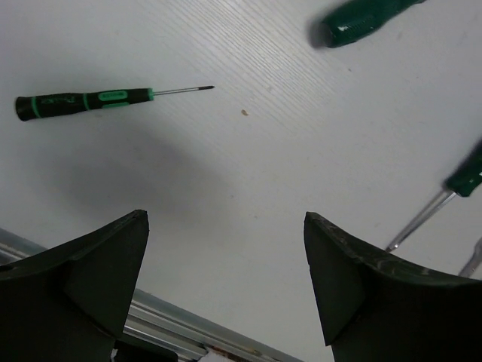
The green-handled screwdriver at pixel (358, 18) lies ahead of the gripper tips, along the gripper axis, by 0.153 m.
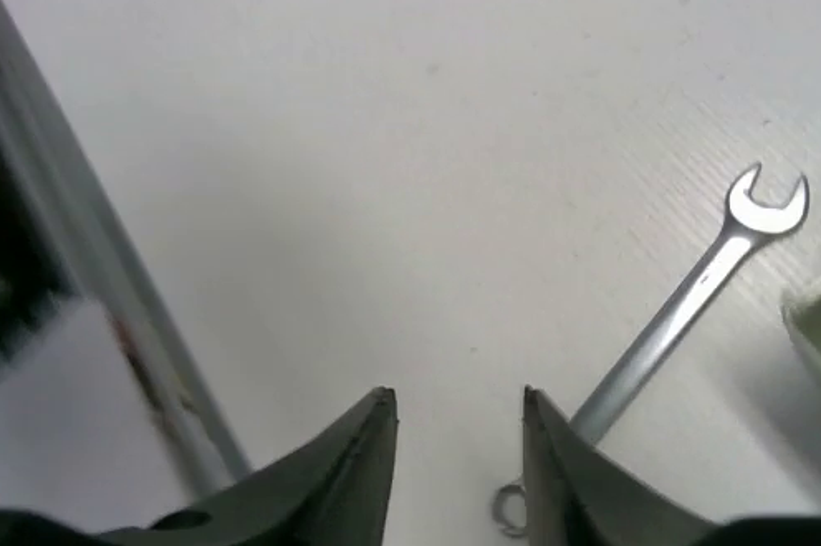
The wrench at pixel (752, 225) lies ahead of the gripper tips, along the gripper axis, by 0.114 m.
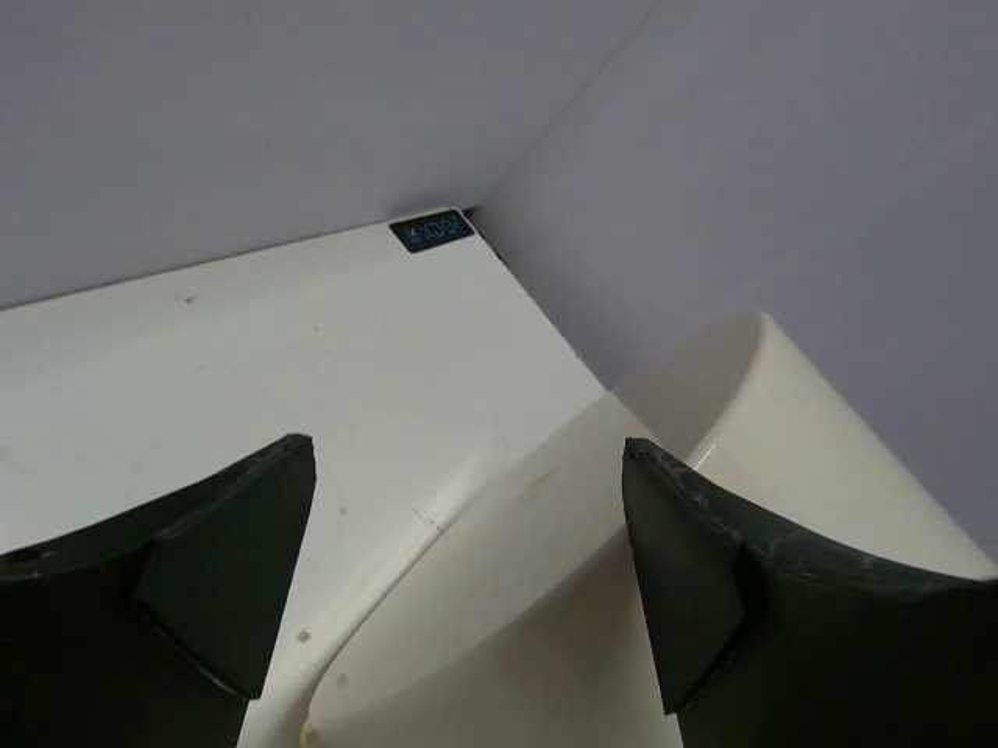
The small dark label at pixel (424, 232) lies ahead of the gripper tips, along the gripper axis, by 0.375 m.
